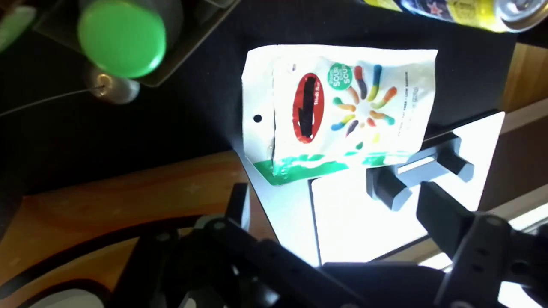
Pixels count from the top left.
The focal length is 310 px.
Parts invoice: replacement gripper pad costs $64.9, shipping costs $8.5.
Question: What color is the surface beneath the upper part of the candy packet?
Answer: Black

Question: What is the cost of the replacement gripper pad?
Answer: $64.9

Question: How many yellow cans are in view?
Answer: There is one yellow can, at the top right.

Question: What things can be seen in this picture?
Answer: There is a white packet with colorful gummy worms pictured on it, a yellow can, a rounded green object, a white panel with a dark two-post piece, and black gripper parts.

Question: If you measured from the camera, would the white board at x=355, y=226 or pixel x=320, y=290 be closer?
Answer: pixel x=320, y=290

